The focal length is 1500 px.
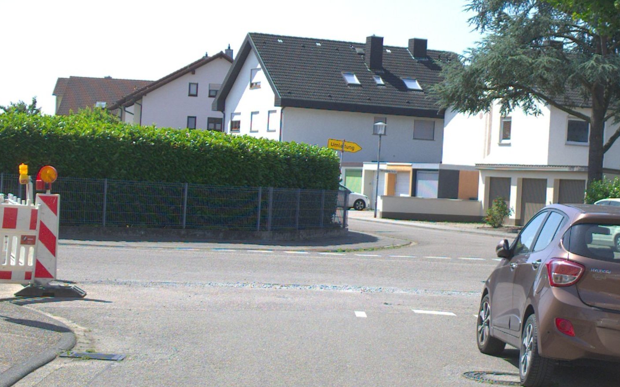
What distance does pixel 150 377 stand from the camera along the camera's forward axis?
11673 mm

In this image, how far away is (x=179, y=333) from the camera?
15435 millimetres

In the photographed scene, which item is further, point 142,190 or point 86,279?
point 142,190

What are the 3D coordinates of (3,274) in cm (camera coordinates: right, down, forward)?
(-364, 96, 1787)

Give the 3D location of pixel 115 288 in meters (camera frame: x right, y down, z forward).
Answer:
(-2.49, 1.21, 19.29)

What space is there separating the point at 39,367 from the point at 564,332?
163 inches

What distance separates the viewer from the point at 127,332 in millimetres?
15333

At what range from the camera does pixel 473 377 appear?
12.4 metres

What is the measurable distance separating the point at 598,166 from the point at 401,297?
42137 mm

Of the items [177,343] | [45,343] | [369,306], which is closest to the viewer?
[45,343]

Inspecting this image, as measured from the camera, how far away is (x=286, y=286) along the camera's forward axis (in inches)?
833

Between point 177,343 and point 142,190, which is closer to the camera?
point 177,343

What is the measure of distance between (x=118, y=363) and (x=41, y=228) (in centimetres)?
581

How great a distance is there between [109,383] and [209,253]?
1687 cm

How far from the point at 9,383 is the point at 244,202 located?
24.8m

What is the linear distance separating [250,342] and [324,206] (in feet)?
83.3

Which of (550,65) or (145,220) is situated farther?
(550,65)

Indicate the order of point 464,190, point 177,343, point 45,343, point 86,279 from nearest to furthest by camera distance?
point 45,343 → point 177,343 → point 86,279 → point 464,190

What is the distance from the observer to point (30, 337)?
45.7 feet

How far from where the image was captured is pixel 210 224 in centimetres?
3541

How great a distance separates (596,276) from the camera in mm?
11560

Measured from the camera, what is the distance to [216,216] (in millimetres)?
35335

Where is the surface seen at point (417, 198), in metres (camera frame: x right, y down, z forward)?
(4.85, 0.23, 67.86)
